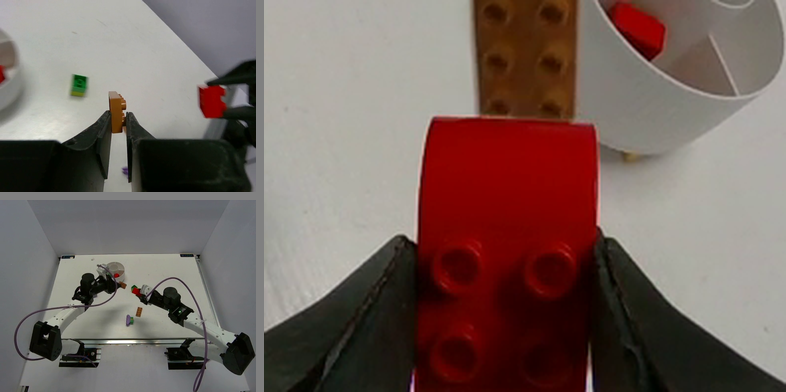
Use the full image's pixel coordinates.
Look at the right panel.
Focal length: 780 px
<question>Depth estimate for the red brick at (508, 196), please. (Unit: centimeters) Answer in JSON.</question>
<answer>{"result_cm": 13.7}</answer>
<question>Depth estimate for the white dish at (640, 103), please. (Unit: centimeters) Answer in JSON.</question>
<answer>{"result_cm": 42.5}</answer>
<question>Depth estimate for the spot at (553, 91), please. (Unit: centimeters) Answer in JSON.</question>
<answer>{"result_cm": 23.7}</answer>
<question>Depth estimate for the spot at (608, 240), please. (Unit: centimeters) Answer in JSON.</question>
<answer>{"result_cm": 14.4}</answer>
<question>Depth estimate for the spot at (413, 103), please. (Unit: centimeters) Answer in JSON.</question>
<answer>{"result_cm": 43.9}</answer>
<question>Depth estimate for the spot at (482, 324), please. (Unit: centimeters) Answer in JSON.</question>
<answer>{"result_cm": 13.6}</answer>
